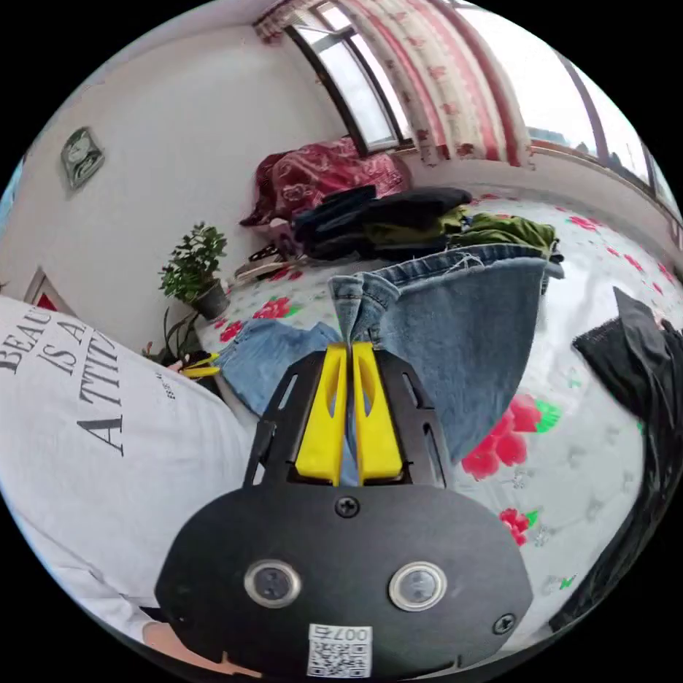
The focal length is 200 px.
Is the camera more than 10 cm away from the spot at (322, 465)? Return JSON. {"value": false}
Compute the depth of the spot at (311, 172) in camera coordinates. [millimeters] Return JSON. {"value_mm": 986}
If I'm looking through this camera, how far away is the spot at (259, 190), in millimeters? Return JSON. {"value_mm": 1161}
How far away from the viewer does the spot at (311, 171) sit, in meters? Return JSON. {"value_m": 0.990}
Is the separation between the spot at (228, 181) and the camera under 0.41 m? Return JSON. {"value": false}
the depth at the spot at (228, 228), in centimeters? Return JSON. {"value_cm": 115.5}
